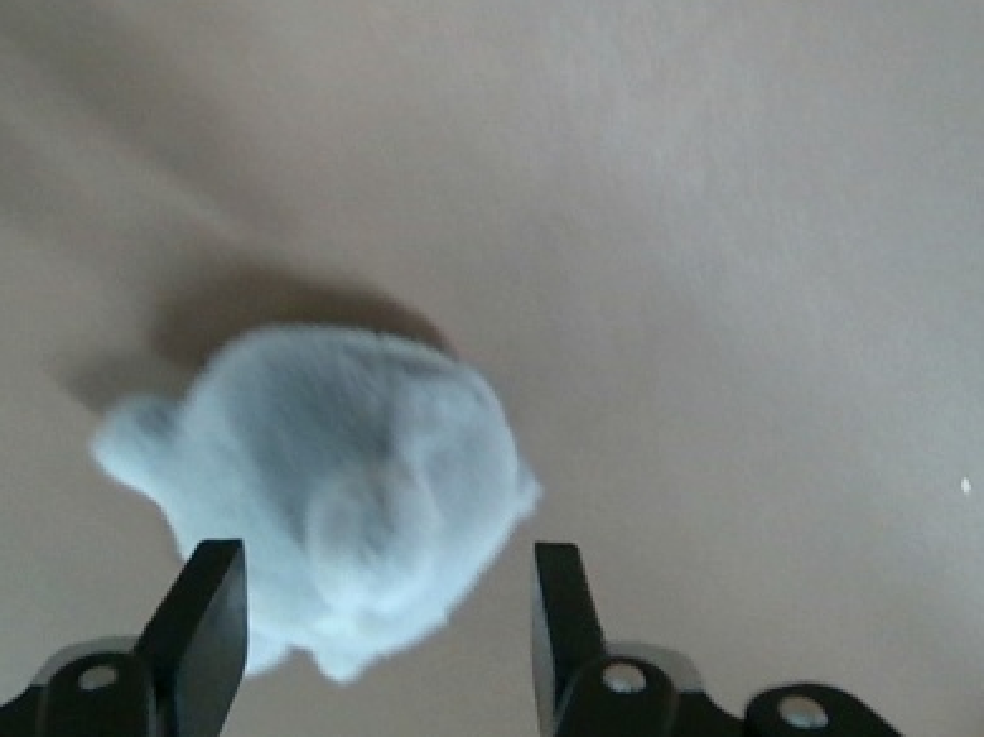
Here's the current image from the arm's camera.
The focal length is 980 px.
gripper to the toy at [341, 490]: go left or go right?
Left for the toy at [341, 490].
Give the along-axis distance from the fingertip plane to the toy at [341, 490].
Still 4.9 cm.
